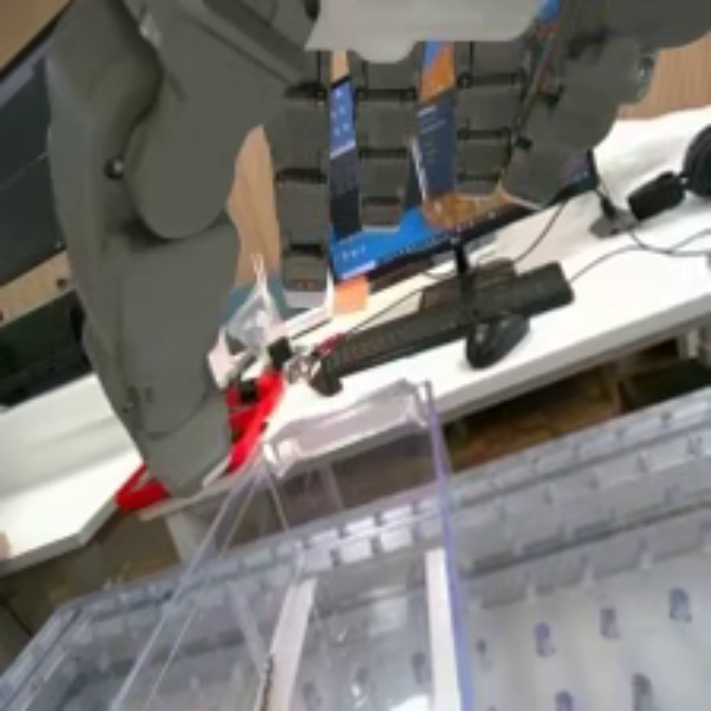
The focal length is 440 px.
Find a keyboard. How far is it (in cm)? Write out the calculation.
Location: (445, 315)
Endpoints: (322, 362), (559, 272)
Size in pixels = √((559 − 322)² + (362 − 272)²) = 254 px
Actual size ≈ 43.6 cm
Distance = focal length × actual size / size in pixels = 440 × 43.6 / 254 = 75.5 cm
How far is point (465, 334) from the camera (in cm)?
69.8
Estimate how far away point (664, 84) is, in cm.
211.3
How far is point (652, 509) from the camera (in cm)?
20.7
